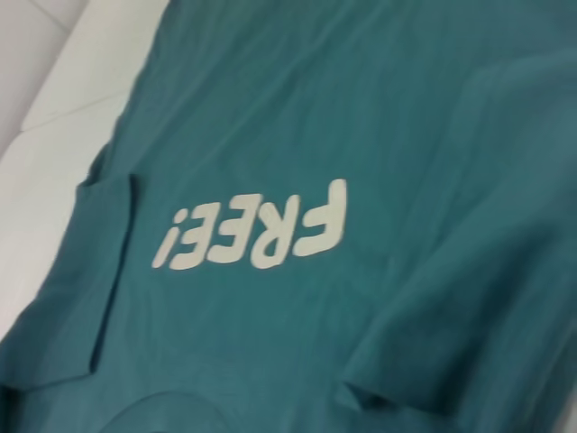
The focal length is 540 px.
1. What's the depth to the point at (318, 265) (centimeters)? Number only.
30.8
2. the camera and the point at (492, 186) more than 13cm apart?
yes
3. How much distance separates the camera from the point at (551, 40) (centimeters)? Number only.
28.1
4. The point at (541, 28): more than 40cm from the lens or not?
no
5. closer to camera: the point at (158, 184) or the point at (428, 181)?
point at (428, 181)
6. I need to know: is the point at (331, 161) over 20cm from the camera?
yes
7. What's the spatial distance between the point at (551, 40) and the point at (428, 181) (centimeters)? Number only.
9.4
